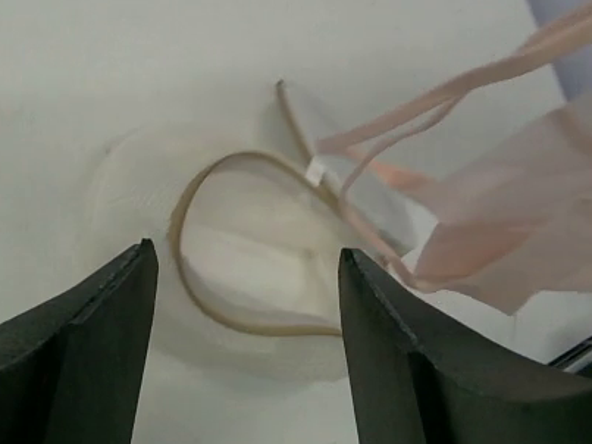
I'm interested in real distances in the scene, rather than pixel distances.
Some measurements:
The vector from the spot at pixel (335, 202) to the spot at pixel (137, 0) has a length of 8.9 inches.
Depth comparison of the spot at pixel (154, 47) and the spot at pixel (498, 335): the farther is the spot at pixel (498, 335).
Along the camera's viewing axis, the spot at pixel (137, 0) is 17.0 inches out.
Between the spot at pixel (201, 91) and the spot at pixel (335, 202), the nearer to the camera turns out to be the spot at pixel (335, 202).
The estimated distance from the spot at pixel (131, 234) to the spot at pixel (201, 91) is 5.1 inches.
